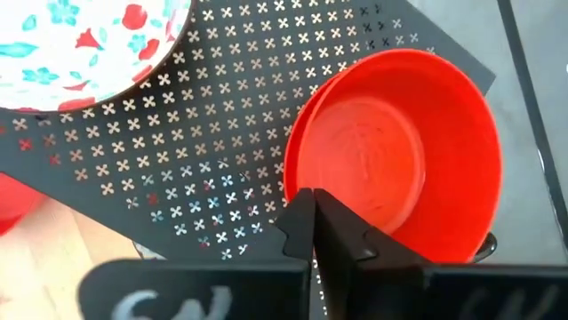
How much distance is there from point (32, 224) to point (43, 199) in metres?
0.028

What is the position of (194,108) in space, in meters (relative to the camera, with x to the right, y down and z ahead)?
(-0.056, -0.033, 0.182)

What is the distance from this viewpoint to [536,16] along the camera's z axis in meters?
1.332

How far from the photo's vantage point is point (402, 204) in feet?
0.628

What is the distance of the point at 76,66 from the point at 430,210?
0.223 metres

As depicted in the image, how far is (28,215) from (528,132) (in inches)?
68.90

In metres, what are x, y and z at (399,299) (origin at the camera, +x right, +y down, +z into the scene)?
(0.018, 0.022, 0.045)

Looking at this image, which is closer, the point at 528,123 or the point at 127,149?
the point at 127,149

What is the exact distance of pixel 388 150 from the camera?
0.614 ft

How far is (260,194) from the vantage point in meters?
0.191

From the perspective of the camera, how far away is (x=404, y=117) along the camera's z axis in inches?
7.35

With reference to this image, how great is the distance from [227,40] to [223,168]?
0.270 ft

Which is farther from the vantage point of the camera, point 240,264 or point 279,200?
point 279,200

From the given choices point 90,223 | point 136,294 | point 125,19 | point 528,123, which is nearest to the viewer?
point 136,294

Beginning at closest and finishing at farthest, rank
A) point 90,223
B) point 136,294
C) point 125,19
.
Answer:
point 136,294, point 125,19, point 90,223

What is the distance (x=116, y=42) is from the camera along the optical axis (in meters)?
0.154

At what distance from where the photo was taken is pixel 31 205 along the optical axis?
11.53 inches

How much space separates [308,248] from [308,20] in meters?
0.175

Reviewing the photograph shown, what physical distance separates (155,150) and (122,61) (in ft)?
0.174

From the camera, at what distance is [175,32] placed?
0.131 meters

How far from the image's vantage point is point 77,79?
5.74 inches

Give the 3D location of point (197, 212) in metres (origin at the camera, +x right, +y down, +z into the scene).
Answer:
(-0.055, 0.033, 0.183)

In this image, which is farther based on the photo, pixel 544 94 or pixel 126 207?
pixel 544 94
